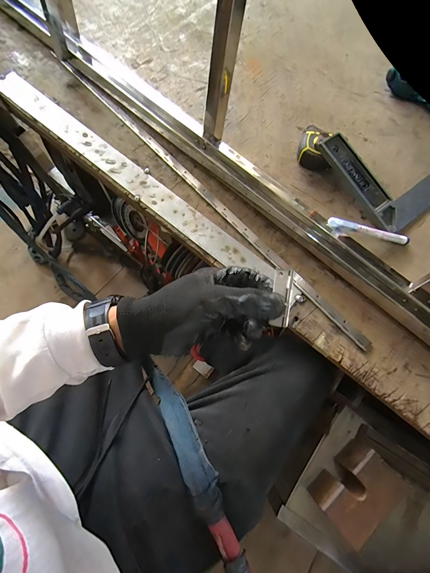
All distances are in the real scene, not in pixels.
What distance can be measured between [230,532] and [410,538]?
11.91 inches

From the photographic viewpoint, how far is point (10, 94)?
1.806 feet

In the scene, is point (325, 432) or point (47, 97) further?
point (47, 97)

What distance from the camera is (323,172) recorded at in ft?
1.59

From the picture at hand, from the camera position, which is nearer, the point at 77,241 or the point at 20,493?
the point at 20,493

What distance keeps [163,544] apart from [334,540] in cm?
27.1

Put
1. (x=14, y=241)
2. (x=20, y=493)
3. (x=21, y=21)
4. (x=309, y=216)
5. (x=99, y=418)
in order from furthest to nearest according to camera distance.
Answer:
(x=14, y=241)
(x=21, y=21)
(x=309, y=216)
(x=99, y=418)
(x=20, y=493)

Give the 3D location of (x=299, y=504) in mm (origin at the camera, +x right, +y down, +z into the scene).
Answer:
(128, 331, 417)

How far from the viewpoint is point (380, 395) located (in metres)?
0.36

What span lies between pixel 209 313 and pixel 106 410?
12.02 inches

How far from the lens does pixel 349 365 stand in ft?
1.22

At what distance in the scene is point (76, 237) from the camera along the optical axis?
1.28 m

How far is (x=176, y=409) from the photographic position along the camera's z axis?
40.9 centimetres

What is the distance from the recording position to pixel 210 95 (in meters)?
0.40

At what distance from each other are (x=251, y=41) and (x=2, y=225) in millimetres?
1231

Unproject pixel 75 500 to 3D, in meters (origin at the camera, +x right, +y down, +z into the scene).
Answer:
(-0.162, 0.249, 0.319)

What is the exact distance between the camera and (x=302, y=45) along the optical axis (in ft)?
2.00

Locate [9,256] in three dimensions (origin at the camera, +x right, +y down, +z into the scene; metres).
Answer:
(-0.891, -0.131, 1.192)

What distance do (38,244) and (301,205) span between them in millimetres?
1117

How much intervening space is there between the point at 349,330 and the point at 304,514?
0.29 m

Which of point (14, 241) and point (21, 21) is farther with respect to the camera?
point (14, 241)

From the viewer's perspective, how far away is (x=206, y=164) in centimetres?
48.9

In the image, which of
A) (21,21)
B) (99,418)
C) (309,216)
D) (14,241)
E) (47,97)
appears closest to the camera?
(99,418)
